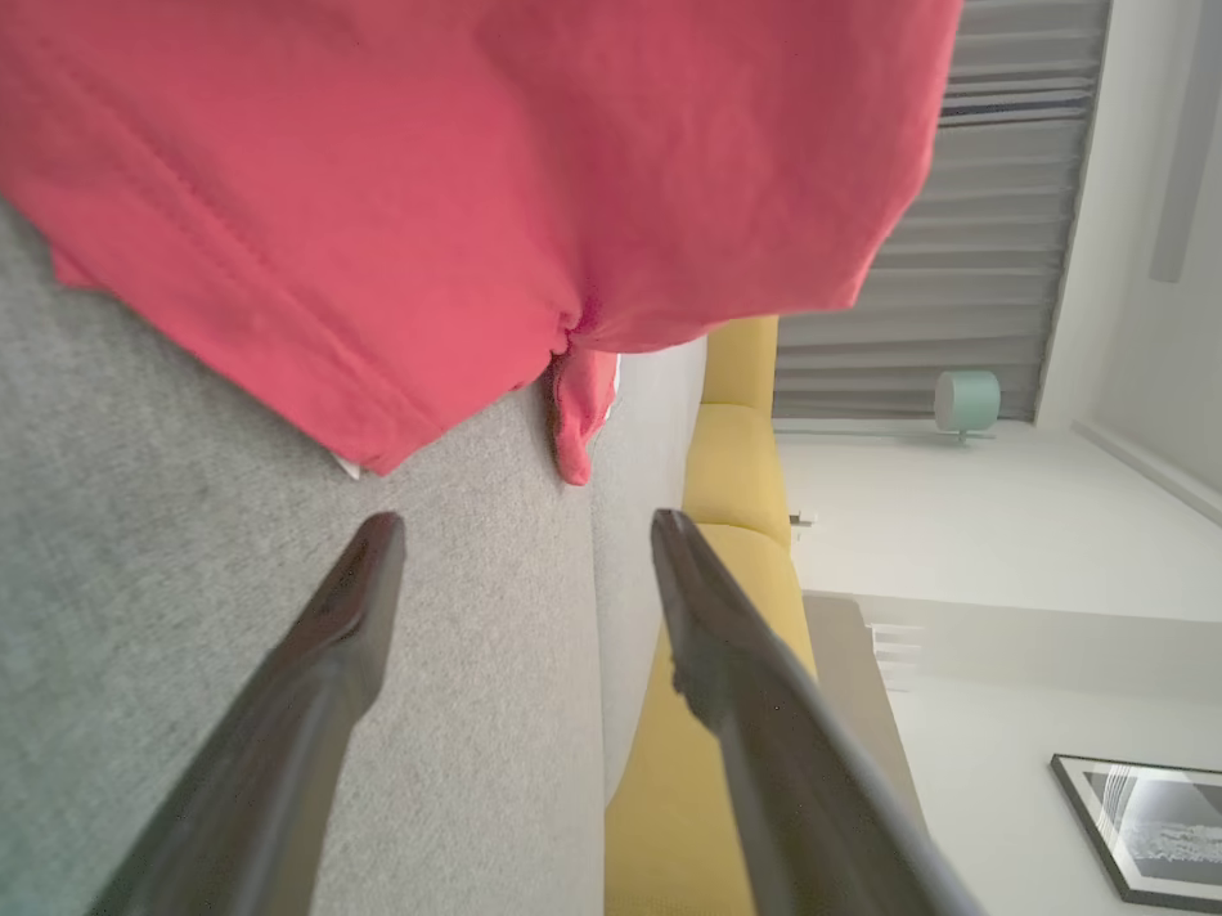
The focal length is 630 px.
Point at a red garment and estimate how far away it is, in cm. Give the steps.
Pixel: (405, 191)
Edge pixels: (43, 231), (888, 231)
Apparent size = 888 - 43 = 845 px
Real size ~ 14.9 cm
Distance = focal length * real size / apparent size = 630 * 14.9 / 845 = 11.1 cm
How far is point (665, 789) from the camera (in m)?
0.931
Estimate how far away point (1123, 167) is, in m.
2.729
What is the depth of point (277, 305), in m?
0.103
